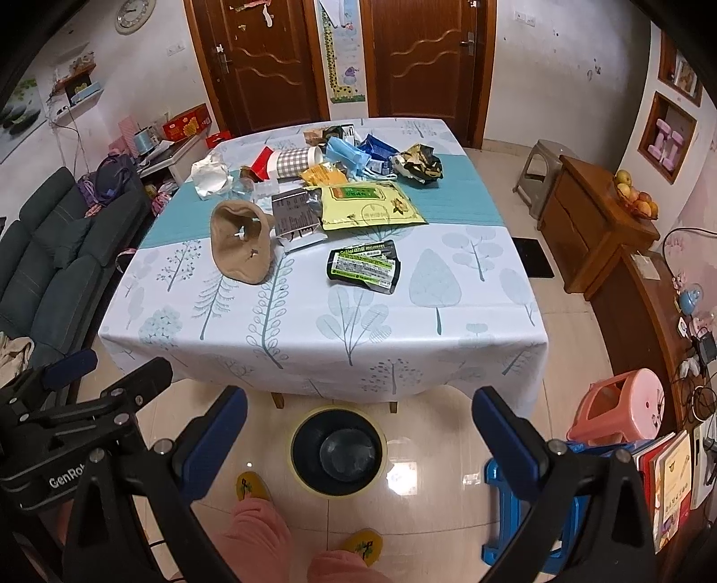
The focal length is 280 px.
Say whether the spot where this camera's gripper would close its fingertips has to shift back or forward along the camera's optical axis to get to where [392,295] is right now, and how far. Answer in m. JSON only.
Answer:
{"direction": "forward", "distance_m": 0.170}

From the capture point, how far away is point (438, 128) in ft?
1.852

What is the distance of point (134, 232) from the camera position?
4.404 ft

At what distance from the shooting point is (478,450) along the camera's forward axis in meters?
0.752

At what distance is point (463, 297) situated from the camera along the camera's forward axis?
0.951ft

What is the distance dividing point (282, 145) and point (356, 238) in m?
0.407

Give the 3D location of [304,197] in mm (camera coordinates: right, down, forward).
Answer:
(-82, -165, 379)

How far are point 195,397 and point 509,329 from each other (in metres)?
1.088

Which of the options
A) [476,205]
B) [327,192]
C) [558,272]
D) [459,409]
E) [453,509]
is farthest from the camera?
[558,272]

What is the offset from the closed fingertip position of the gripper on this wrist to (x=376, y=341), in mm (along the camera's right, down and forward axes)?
(16, -4, 141)

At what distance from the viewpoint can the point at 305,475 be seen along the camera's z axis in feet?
1.956

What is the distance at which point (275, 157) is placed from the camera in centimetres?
41.9

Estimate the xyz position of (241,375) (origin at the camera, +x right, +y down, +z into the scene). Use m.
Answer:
(-0.169, 0.095, 0.358)

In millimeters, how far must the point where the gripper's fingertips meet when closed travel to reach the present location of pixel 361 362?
165

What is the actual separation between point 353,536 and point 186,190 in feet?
3.444

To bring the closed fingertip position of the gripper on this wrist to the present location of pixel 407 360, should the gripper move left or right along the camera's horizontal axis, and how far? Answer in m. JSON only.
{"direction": "right", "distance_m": 0.050}

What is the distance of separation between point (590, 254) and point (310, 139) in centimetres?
116.6

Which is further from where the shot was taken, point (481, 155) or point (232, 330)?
point (481, 155)

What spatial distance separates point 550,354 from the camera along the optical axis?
895 mm

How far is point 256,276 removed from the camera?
31.6cm

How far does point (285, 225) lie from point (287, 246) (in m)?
0.032

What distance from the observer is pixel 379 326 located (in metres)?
0.278

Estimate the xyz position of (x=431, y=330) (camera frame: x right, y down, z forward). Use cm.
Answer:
(7.3, 2.2, 27.1)

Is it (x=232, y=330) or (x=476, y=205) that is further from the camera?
(x=476, y=205)

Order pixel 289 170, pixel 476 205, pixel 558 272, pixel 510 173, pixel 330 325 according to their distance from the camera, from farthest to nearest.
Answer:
pixel 510 173, pixel 558 272, pixel 289 170, pixel 476 205, pixel 330 325

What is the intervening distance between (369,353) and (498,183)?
5.944 ft

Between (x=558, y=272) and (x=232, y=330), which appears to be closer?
(x=232, y=330)
